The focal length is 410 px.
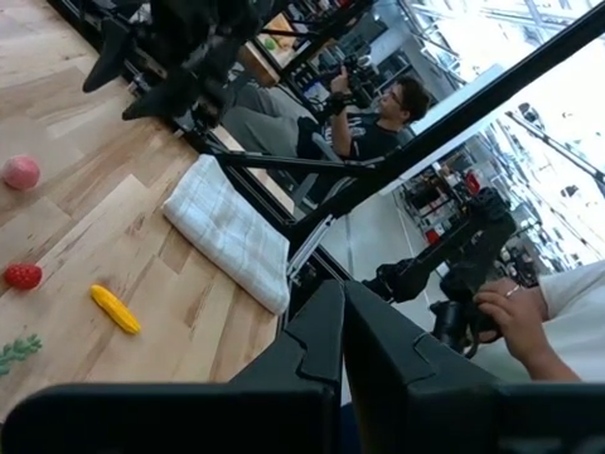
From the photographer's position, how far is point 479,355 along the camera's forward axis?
0.65 meters

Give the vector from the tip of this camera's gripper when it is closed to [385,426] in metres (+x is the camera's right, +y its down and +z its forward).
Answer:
(0.001, 0.014, -0.041)

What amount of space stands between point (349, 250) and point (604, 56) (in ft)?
10.23

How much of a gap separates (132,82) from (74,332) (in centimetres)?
50.6

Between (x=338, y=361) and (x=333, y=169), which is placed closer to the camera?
(x=338, y=361)

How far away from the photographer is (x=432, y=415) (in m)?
0.05

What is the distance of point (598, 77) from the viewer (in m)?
3.99

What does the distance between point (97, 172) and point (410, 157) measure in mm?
530

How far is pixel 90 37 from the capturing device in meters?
0.71

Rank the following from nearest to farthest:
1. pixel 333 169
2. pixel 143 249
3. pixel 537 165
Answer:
pixel 143 249, pixel 333 169, pixel 537 165

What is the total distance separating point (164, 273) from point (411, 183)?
15.647 feet

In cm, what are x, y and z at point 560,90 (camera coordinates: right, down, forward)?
(289.4, -153.6, 449.0)

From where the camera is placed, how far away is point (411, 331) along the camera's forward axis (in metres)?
0.07

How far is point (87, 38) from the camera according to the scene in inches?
27.90

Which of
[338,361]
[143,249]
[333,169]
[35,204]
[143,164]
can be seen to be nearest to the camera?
[338,361]

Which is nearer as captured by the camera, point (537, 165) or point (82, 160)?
point (82, 160)

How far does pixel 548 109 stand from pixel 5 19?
211.26 inches

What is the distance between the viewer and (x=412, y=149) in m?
0.77

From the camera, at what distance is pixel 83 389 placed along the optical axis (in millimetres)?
34

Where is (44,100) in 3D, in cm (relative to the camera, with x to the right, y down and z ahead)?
(-33.6, -16.5, 53.7)

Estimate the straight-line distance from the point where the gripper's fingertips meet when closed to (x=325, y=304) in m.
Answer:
0.02

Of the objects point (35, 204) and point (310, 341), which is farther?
point (35, 204)

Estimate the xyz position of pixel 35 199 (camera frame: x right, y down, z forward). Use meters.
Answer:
(-0.284, -0.029, 0.438)

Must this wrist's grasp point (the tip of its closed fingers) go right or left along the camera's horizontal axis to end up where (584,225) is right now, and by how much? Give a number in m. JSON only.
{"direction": "right", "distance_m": 3.047}

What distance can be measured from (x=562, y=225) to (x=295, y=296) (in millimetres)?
4593

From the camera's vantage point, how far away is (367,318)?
0.08 m

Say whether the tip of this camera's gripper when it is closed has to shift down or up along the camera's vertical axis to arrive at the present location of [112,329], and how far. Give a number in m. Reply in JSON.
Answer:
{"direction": "down", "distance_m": 0.085}
